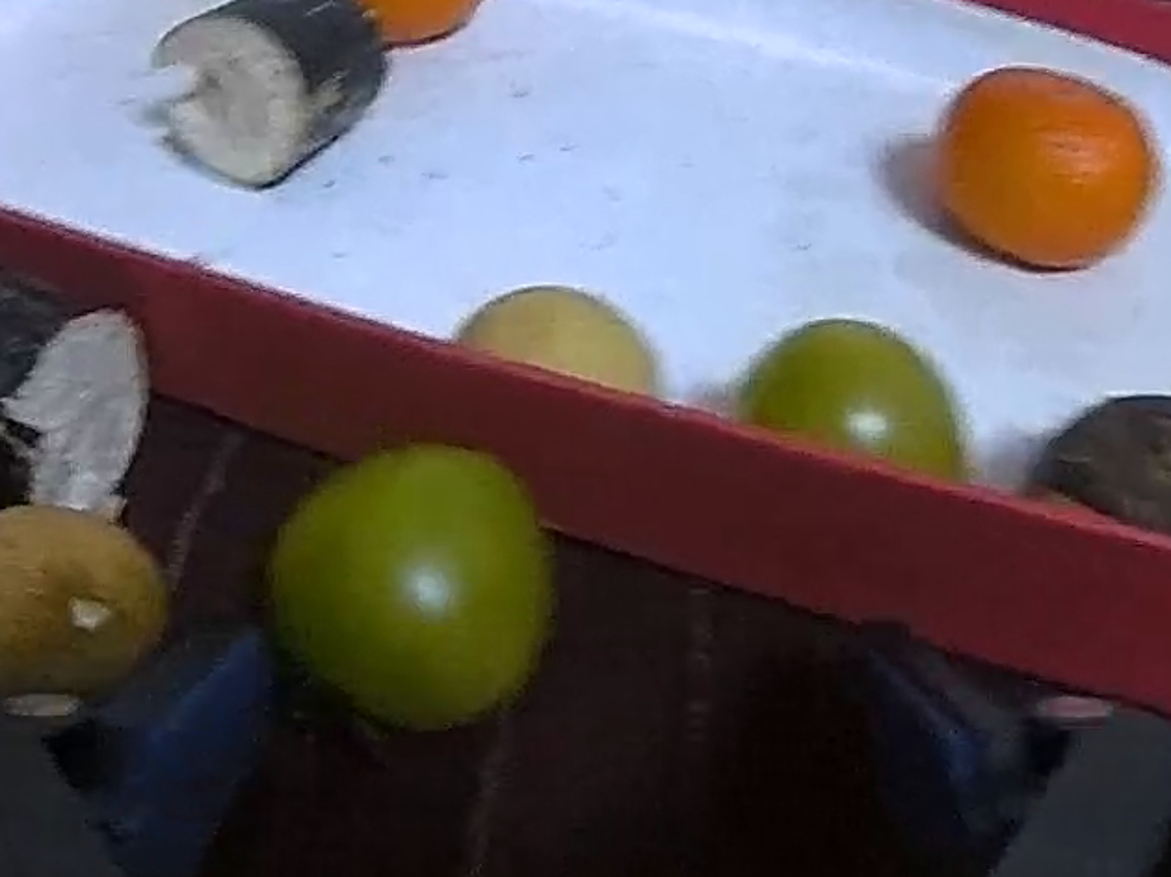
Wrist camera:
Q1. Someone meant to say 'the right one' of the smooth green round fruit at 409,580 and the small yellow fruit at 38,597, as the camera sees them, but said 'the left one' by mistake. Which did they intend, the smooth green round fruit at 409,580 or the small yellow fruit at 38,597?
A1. the smooth green round fruit

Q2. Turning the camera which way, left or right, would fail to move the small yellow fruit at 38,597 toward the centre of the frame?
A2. right

